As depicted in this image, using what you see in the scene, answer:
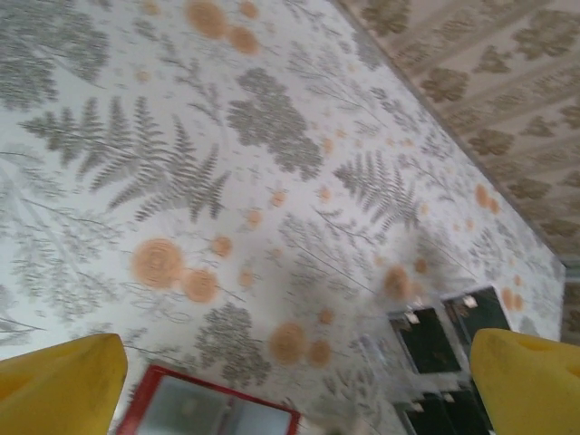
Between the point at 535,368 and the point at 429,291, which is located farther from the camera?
the point at 429,291

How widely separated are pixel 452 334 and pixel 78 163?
39.9 centimetres

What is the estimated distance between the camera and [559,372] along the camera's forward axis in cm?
6.7

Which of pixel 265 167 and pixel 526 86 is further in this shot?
pixel 526 86

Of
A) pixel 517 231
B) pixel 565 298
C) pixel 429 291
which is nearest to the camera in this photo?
pixel 429 291

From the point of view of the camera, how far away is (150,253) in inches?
11.27

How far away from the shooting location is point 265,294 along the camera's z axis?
340 mm

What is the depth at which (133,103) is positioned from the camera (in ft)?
0.963

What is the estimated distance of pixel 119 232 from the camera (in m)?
0.275

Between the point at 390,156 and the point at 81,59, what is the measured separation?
1.173 feet

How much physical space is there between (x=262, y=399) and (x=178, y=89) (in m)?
0.293

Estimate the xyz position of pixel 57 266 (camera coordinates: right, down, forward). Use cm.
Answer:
(-16.8, 3.5, 24.9)

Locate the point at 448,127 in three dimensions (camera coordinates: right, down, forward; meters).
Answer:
(0.255, -0.149, 0.577)

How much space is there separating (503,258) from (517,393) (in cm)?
61.9

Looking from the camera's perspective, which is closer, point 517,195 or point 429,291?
point 429,291

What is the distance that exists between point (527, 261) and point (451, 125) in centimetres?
30.5

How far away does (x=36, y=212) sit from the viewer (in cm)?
24.6

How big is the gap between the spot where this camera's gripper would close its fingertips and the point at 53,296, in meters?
0.229

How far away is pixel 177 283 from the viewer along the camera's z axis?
0.295 metres

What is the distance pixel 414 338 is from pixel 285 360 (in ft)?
0.485

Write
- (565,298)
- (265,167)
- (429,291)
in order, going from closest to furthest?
(265,167)
(429,291)
(565,298)

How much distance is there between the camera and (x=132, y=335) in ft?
0.888

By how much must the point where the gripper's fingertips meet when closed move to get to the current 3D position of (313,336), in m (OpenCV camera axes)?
(0.019, 0.088, 0.270)

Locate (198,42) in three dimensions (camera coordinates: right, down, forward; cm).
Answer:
(-9.1, -16.8, 33.4)

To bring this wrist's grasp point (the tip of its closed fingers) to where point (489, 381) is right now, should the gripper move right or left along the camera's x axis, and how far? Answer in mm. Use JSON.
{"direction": "right", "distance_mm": 47}

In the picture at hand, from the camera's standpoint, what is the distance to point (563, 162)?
0.568 m

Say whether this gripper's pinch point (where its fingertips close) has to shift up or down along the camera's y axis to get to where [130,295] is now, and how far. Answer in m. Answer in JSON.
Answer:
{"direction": "down", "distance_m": 0.026}
